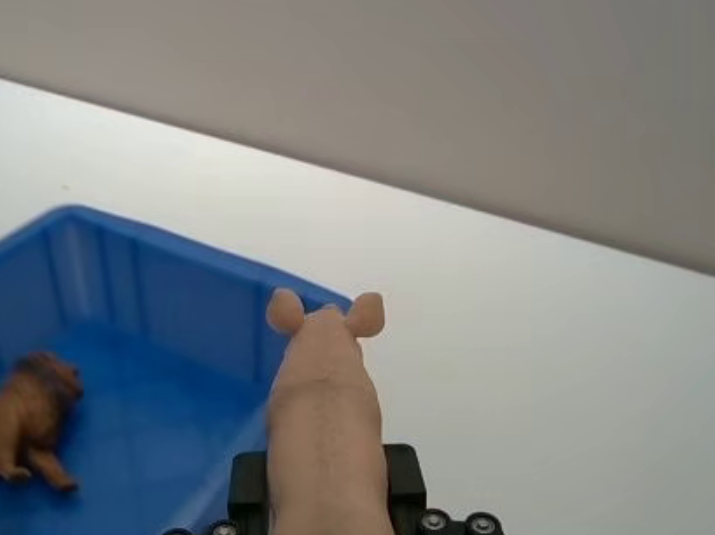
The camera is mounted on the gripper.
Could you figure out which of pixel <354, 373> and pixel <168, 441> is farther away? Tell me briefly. Pixel <168, 441>.
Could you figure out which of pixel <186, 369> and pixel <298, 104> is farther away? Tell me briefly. Pixel <298, 104>.
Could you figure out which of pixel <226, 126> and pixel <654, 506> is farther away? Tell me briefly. Pixel <226, 126>.
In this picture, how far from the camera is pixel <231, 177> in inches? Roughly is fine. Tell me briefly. It's roughly 22in from the lens.
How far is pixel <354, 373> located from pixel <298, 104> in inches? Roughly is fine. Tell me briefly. About 17in.
